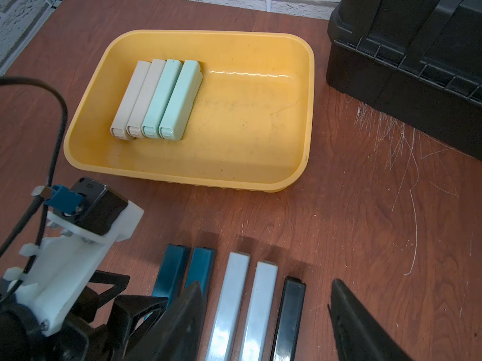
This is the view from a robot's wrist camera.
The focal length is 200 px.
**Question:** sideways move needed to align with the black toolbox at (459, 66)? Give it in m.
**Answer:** 0.215 metres right

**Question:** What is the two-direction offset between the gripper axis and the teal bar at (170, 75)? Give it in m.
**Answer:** 0.180 metres left / 0.079 metres up

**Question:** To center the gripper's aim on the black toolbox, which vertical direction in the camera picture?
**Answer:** up

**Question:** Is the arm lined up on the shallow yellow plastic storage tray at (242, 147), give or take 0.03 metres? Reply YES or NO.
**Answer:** NO

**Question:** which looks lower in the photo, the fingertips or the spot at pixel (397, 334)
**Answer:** the spot at pixel (397, 334)

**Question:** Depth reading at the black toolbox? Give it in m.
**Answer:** 0.232 metres

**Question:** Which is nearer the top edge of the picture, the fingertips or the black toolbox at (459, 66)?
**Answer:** the black toolbox at (459, 66)

